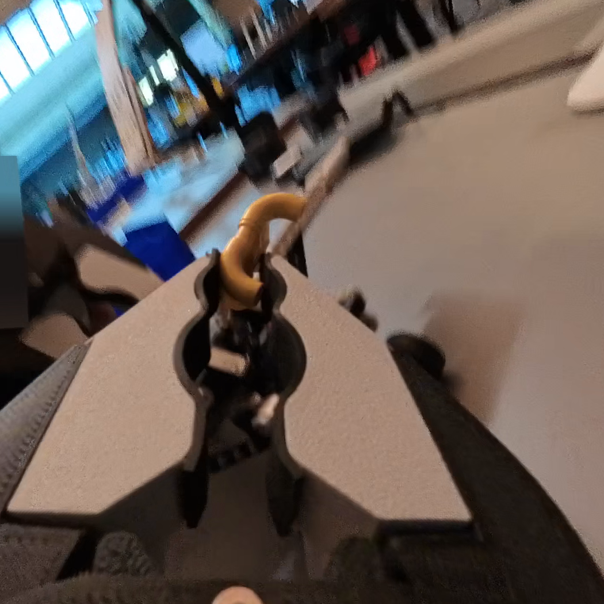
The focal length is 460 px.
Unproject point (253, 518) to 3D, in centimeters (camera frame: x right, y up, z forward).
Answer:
(-2.8, -11.6, 24.9)

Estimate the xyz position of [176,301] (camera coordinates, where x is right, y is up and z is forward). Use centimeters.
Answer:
(-3.0, 0.0, 10.5)

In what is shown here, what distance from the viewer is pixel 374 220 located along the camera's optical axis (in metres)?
0.41

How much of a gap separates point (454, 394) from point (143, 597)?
20.0cm

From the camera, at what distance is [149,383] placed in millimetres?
82

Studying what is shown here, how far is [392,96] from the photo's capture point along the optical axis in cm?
52.5

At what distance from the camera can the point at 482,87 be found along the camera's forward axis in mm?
461

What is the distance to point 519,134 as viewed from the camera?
1.184 feet

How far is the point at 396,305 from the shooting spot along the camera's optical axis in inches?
11.99

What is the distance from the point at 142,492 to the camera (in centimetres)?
6.4

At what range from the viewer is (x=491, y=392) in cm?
22.0

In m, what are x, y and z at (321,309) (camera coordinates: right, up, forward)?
(0.003, -0.002, 0.107)

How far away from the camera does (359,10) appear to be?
2.30 meters
